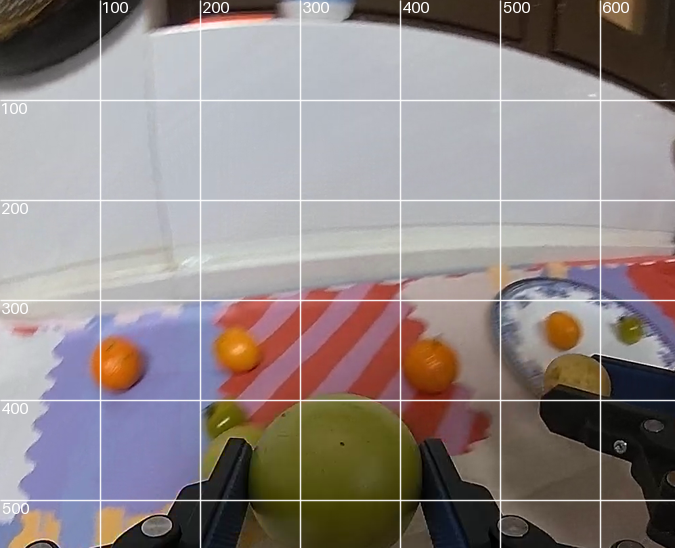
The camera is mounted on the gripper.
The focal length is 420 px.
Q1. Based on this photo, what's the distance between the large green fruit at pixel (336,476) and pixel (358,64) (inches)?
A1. The distance is about 12.0 in.

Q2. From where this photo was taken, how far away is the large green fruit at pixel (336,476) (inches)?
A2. Estimated at 3.3 in.

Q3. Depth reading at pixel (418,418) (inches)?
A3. Somewhere near 10.5 in.

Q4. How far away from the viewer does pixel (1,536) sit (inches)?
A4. About 6.0 in from the camera.

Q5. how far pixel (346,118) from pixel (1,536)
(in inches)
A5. roughly 15.4 in

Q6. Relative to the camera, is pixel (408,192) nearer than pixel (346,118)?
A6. No

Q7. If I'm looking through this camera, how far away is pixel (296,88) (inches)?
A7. About 11.8 in.

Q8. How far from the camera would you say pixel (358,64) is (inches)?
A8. 11.9 in, roughly.

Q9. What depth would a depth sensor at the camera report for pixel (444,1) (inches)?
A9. It's about 13.6 in away.

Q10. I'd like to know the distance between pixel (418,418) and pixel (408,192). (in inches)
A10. 8.0 in or so.

